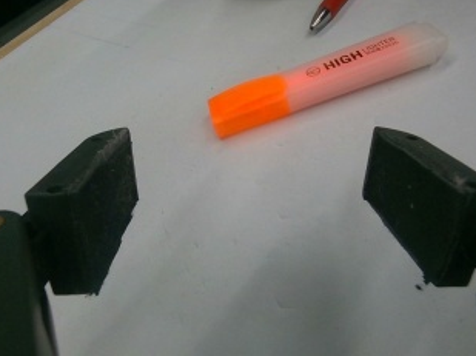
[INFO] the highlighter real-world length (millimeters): 120
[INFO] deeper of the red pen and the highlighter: red pen
